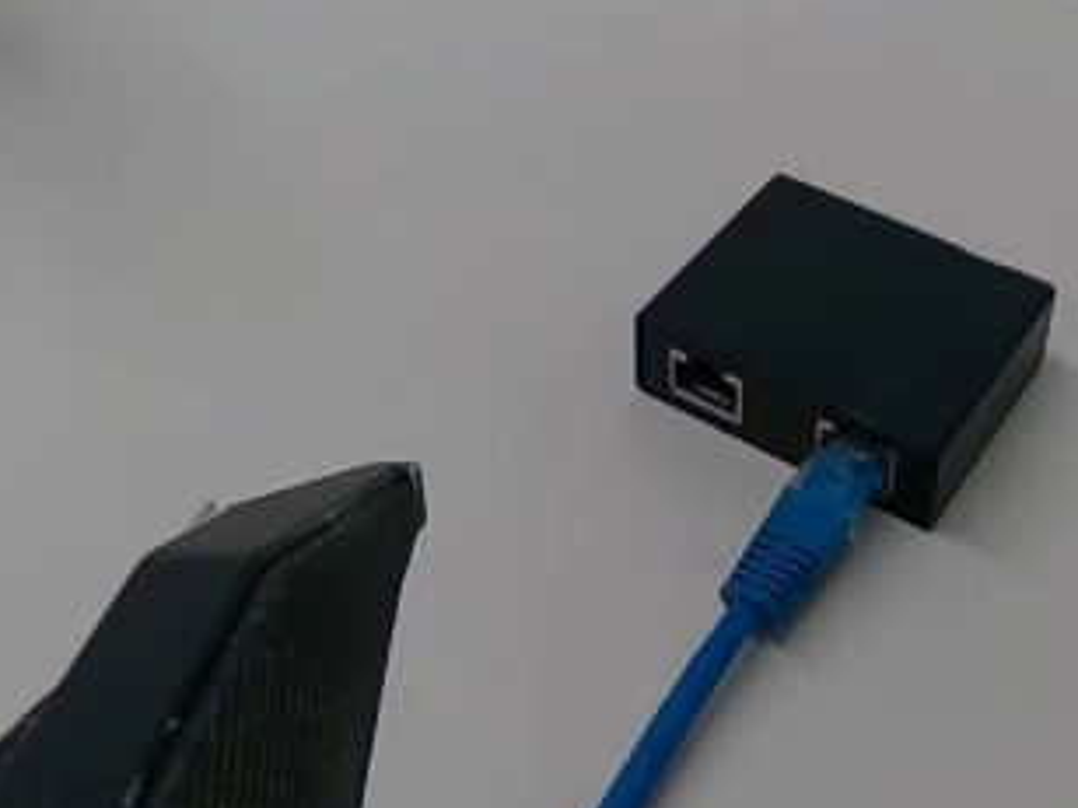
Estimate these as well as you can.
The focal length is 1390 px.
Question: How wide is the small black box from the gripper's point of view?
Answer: 56 mm

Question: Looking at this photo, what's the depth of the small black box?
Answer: 218 mm

